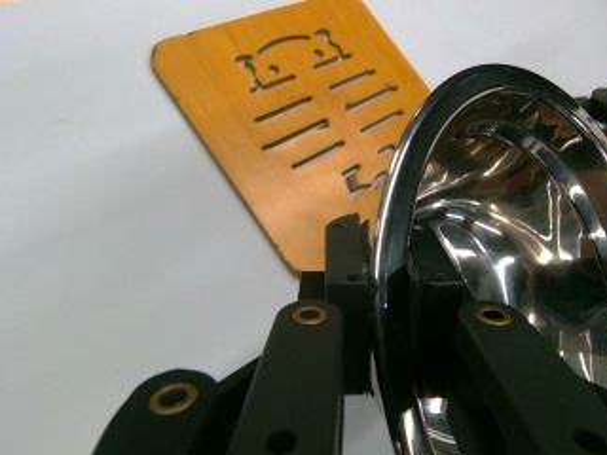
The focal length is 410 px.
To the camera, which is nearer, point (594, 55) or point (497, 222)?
point (497, 222)

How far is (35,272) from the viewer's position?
162mm

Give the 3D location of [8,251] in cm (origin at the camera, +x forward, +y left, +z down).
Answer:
(16.2, 10.9, 0.9)

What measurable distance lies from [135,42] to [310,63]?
0.088 meters

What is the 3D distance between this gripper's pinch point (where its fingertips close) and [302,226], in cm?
8.4

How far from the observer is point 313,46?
0.768 ft

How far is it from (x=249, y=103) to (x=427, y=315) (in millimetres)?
166

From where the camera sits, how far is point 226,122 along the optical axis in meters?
0.202

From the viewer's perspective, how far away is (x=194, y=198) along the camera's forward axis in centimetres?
18.7

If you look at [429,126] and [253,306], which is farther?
[253,306]

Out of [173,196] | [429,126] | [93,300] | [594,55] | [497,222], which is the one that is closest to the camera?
[429,126]

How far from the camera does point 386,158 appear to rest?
220 mm

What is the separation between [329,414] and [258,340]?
0.130 metres

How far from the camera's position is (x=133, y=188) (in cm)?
18.2

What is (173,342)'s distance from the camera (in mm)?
166

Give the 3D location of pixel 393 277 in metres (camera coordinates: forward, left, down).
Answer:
(0.077, -0.017, 0.010)

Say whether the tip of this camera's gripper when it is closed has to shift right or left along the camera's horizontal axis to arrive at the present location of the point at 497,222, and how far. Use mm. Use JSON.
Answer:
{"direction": "right", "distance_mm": 51}

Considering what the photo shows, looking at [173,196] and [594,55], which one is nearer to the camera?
[173,196]

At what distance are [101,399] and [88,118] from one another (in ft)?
0.381

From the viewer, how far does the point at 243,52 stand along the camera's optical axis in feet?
0.719

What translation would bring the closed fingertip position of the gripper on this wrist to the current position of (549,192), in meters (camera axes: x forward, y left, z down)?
(0.029, -0.069, -0.020)

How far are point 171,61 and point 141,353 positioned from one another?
135mm

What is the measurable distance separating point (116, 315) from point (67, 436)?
4.2 centimetres

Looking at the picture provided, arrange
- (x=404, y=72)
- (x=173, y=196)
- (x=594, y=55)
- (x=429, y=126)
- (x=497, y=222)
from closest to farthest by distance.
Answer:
(x=429, y=126) < (x=497, y=222) < (x=173, y=196) < (x=404, y=72) < (x=594, y=55)

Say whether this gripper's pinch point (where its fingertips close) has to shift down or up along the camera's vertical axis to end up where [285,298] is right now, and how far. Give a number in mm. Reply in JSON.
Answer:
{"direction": "down", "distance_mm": 24}

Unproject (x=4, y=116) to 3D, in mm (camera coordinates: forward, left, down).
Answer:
(178, 121, -45)

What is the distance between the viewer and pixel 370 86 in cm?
23.5
